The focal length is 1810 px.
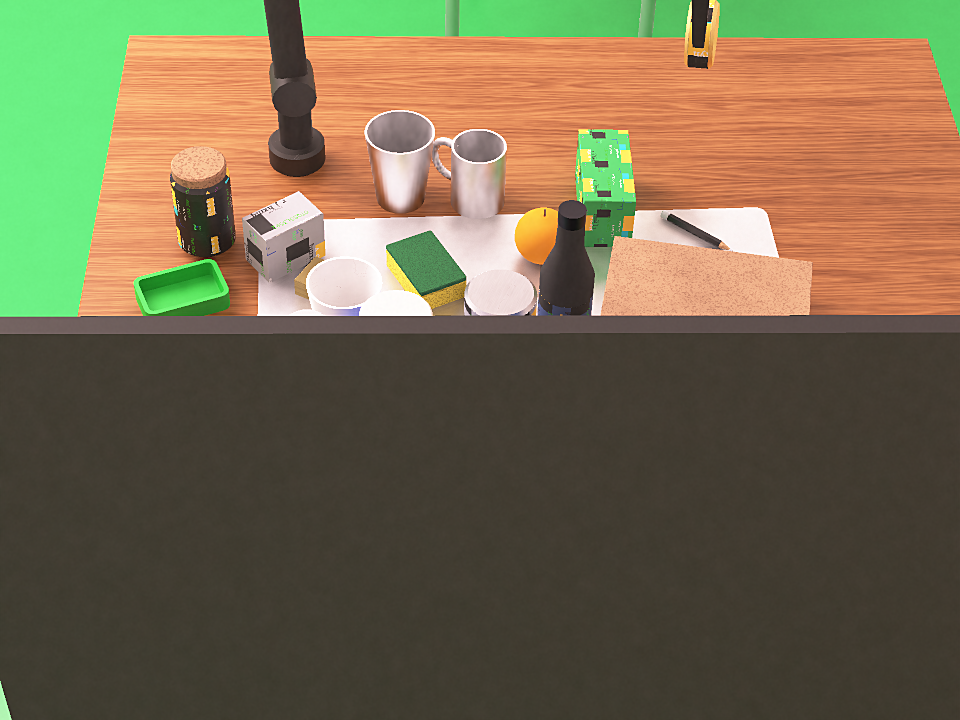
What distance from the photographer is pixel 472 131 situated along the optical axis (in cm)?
222.3

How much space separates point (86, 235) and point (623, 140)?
141.0 cm

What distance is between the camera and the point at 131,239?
2201 millimetres

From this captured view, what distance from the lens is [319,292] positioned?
2.063 metres

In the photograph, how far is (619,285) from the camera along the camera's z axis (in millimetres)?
2082

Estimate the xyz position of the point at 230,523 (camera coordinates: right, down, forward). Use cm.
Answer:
(-22.0, 14.4, 159.5)

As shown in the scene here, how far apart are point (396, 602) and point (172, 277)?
0.625m

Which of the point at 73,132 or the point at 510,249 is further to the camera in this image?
the point at 73,132

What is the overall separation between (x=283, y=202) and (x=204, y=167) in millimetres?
104

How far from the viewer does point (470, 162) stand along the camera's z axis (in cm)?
218.0

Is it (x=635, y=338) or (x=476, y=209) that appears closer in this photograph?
(x=635, y=338)

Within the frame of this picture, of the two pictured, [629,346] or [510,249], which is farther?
[510,249]

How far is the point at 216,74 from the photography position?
7.985ft

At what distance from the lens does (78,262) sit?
128.74 inches

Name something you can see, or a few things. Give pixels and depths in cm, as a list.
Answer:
- tray (183, 291): 213.6 cm
- mug (475, 172): 218.8 cm

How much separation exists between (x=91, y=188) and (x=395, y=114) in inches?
53.10

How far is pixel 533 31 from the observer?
12.448ft

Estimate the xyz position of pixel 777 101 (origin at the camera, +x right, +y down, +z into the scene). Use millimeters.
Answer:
(399, -346, 2421)
